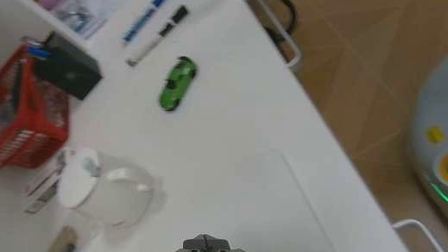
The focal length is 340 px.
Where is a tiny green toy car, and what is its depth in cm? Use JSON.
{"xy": [179, 78], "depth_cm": 49.9}
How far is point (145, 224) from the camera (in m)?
0.461
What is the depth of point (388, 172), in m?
0.998
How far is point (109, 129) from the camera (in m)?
0.608
